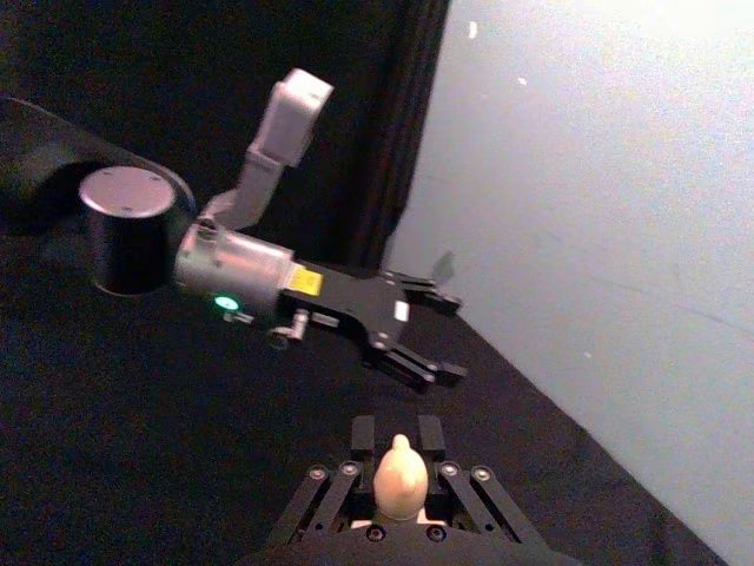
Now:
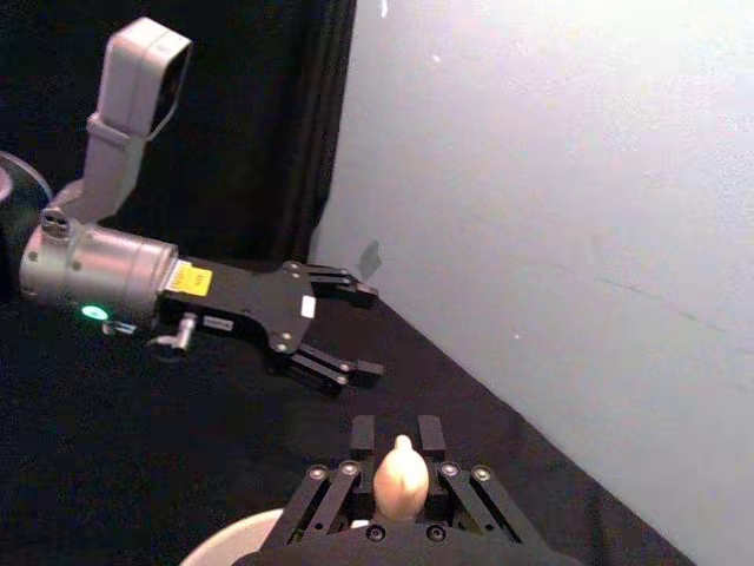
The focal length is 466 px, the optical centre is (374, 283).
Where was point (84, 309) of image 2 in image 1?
[218, 299]
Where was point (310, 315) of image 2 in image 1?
[403, 319]
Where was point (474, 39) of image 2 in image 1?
[562, 64]
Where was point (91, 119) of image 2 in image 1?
[251, 149]
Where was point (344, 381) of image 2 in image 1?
[431, 379]
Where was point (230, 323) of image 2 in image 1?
[335, 320]
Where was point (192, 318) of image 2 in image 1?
[305, 314]
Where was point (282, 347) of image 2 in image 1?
[379, 344]
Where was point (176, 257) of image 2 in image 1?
[293, 261]
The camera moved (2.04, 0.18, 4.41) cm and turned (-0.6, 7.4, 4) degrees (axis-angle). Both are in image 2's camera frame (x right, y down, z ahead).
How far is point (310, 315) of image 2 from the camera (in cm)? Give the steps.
Match in image 1: (403, 319)
Lens distortion: small
With the camera's turn undone = (403, 319) rotated by (0.6, -7.4, -4) degrees = (345, 314)
Parallax in x = 345 - 310 = 35 px
Pixels from centre = 345 - 374 = -29 px
Depth = (focal length * move right - pixels from centre * move ahead) / parallax = (466 * 2.04 - (-29) * 4.41) / 35 = (950.64 - (-127.89)) / 35 = 1078.53 / 35 = 30.8 cm
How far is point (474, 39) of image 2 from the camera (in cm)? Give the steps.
Match in image 1: (562, 64)
Lens distortion: small
With the camera's turn undone = (562, 64) rotated by (0.6, -7.4, -4) degrees = (481, 57)
Parallax in y = 57 - 39 = 18 px
Pixels from centre = 57 - 283 = -226 px
Depth = (focal length * move down - pixels from centre * move ahead) / parallax = (466 * 0.18 - (-226) * 4.41) / 18 = (83.88 - (-996.66)) / 18 = 1080.54 / 18 = 60.0 cm
